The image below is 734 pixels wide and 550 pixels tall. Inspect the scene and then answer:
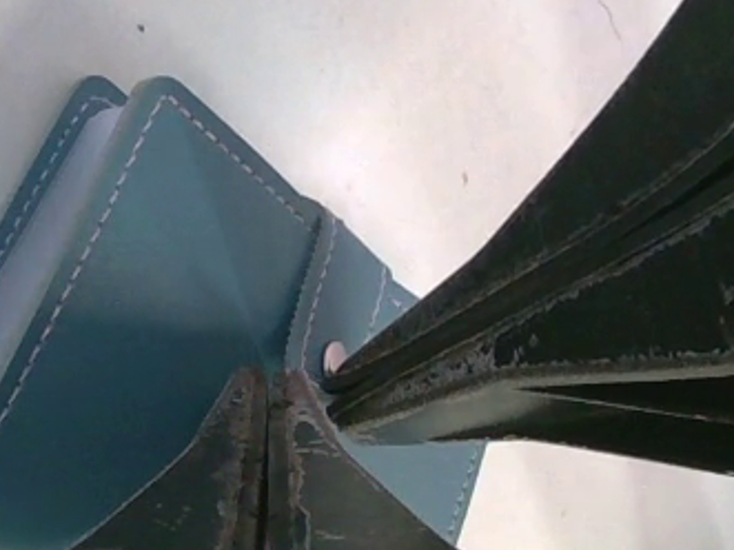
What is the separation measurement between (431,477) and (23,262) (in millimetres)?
88

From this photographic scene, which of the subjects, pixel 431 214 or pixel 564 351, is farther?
pixel 431 214

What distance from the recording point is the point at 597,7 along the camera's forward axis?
307mm

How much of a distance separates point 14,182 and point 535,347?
86mm

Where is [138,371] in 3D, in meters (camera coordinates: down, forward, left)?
(0.014, 0.133, 0.033)

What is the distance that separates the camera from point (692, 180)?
9.9 centimetres

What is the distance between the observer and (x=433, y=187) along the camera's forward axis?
0.775 feet

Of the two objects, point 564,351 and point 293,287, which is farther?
point 293,287

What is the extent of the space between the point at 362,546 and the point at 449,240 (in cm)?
16.5

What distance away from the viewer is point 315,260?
15.9cm

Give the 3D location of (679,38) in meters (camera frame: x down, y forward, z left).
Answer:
(-0.024, 0.101, -0.032)

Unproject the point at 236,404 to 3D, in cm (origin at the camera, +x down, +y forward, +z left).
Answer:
(1.7, 12.4, 1.7)

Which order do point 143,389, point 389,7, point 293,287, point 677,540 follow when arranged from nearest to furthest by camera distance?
1. point 143,389
2. point 293,287
3. point 389,7
4. point 677,540

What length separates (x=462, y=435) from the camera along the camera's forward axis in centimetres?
15.2

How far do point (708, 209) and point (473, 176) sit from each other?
15.4 cm

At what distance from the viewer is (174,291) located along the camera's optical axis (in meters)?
0.137

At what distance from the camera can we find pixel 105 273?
0.128 metres

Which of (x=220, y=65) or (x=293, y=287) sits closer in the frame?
(x=293, y=287)

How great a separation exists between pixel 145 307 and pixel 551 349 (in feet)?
0.185

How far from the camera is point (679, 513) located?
0.348m

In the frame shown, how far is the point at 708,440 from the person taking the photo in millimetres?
143

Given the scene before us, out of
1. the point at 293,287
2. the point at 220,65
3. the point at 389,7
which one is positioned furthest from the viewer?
the point at 389,7

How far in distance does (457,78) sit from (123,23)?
10.5cm
